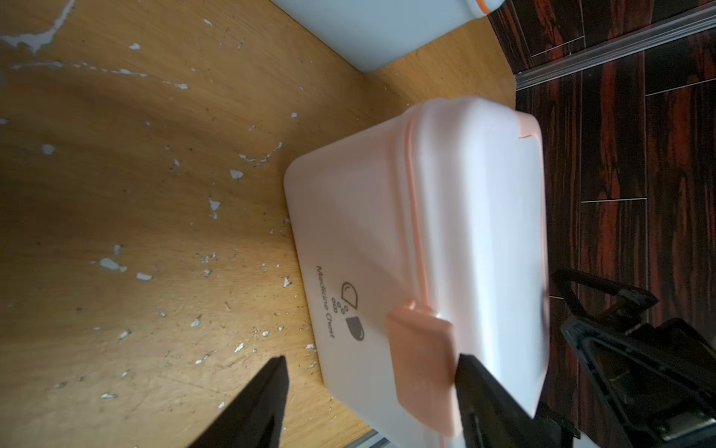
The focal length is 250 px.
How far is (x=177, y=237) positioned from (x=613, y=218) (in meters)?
0.81

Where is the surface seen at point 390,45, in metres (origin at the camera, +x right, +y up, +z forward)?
(0.021, 0.150, 0.221)

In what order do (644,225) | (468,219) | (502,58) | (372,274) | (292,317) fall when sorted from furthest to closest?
1. (502,58)
2. (644,225)
3. (292,317)
4. (372,274)
5. (468,219)

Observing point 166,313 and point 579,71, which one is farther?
point 579,71

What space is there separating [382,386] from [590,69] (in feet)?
2.92

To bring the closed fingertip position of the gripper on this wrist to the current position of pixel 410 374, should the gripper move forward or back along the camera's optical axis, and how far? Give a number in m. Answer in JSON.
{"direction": "forward", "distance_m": 0.021}

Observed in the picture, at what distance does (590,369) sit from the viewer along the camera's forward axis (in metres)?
0.19

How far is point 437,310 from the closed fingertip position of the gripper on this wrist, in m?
0.04

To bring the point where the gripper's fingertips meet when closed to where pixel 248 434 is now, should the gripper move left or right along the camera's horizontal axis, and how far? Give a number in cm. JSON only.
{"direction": "left", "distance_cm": 3.3}

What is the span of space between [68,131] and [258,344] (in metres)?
0.16

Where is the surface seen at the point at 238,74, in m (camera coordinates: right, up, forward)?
(-0.092, 0.103, 0.180)

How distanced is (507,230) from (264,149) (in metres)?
0.17

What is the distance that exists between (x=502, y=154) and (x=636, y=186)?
2.270 feet

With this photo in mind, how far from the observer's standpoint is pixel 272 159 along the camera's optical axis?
19.9 centimetres

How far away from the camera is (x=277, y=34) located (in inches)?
7.92

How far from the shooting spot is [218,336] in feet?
0.56

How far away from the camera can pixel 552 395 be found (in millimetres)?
614

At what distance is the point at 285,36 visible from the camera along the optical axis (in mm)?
206

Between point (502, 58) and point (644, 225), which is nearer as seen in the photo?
point (644, 225)

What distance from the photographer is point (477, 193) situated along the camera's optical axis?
0.354 feet

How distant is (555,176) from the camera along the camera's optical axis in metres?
0.67

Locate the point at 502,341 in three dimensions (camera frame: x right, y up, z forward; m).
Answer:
(0.069, -0.055, 0.128)

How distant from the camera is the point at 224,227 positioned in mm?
174

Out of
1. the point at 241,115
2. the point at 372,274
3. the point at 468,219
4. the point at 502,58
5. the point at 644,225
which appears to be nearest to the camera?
the point at 468,219

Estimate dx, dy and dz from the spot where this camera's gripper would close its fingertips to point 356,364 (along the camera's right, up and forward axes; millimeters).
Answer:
(-7, -42, 85)

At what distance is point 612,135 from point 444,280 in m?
0.77

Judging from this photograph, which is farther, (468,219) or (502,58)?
(502,58)
